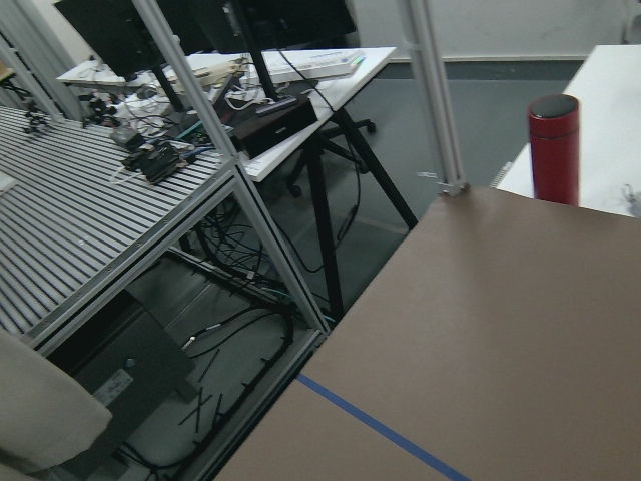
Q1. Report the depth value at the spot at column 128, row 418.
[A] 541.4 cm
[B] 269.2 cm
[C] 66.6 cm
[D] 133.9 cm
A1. [D]

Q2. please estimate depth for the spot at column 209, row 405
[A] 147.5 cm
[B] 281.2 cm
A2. [A]

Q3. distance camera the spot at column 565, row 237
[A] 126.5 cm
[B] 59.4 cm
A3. [B]

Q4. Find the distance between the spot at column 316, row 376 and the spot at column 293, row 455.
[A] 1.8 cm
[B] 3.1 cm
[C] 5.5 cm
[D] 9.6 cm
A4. [D]

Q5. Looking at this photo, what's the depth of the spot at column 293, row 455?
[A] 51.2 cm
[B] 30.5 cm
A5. [A]

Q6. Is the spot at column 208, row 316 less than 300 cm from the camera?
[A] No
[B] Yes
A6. [B]

